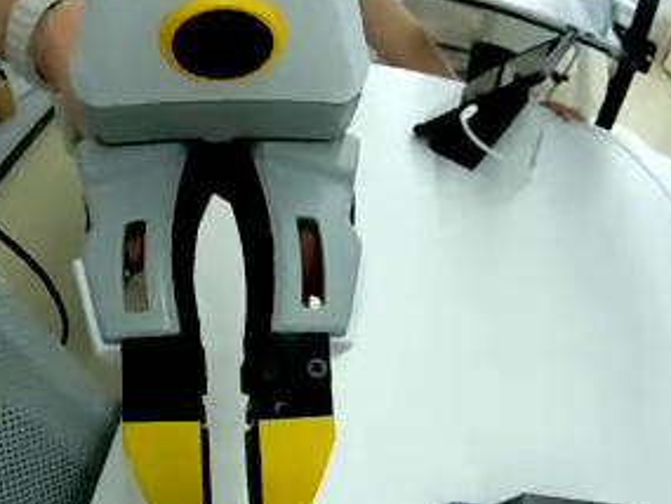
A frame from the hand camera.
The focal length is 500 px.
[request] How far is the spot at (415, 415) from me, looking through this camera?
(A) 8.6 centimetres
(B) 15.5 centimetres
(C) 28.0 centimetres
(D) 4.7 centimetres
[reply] C
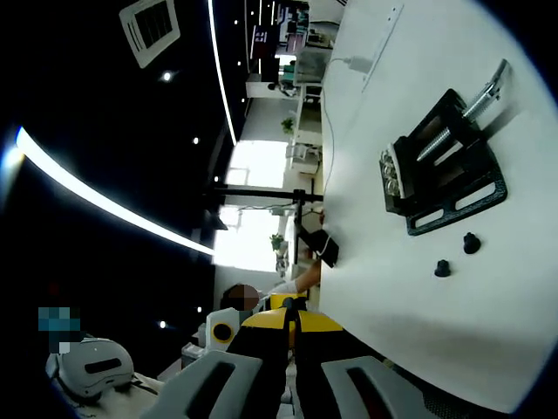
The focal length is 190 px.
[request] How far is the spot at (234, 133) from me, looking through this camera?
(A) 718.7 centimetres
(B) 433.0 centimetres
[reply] B
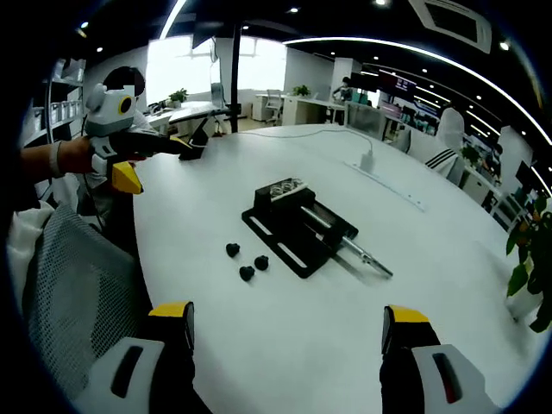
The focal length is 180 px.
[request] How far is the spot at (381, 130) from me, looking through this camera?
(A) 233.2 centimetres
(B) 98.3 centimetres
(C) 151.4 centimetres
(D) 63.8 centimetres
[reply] C
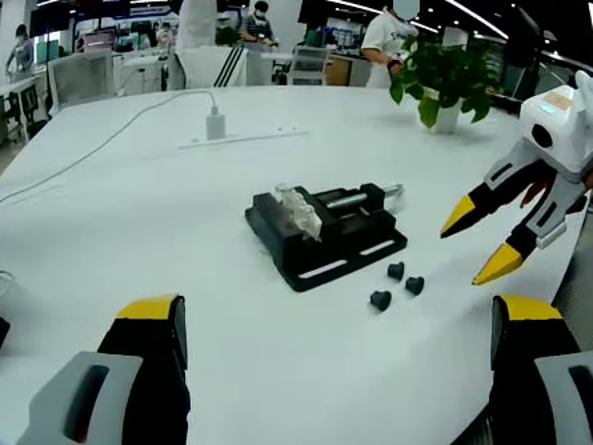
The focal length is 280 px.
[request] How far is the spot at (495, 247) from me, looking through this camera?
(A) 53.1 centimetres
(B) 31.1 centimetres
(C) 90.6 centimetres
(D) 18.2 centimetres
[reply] B
